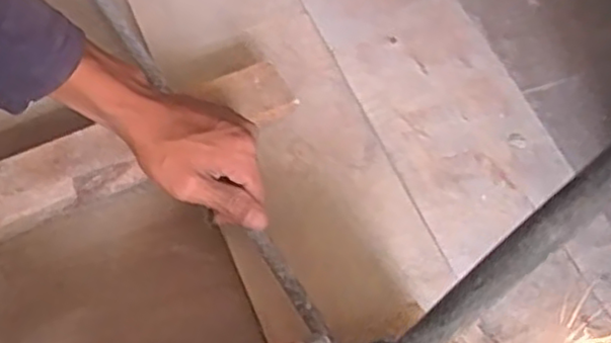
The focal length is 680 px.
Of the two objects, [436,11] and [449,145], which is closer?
[449,145]

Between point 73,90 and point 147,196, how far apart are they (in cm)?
12.9

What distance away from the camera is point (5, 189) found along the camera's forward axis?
18.10 inches

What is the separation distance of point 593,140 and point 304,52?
265 mm

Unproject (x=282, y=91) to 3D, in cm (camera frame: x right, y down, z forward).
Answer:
(-1.9, -6.2, 53.7)

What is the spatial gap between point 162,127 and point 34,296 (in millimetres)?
152

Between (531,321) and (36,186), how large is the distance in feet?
1.204

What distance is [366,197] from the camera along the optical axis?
0.549 metres

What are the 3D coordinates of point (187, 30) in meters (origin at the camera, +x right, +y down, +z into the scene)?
(-0.105, -0.126, 0.608)

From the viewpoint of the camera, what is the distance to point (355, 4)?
2.169 ft

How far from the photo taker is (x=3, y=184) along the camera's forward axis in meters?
0.461

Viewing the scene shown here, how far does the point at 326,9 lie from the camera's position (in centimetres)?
65.0

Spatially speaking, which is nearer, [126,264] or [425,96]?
[126,264]

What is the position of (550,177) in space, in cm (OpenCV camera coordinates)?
(19.2, 0.6, 57.5)

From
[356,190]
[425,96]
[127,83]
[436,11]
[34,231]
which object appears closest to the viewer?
[127,83]

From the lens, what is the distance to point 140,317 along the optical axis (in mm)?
462

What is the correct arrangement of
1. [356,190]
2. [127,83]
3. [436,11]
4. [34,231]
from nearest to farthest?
[127,83] → [34,231] → [356,190] → [436,11]

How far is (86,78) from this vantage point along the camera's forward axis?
40.8 cm

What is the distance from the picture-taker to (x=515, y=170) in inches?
23.04

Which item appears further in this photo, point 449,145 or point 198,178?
point 449,145

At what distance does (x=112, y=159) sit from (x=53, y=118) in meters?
0.102

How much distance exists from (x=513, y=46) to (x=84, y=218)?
433 millimetres

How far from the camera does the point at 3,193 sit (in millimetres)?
458
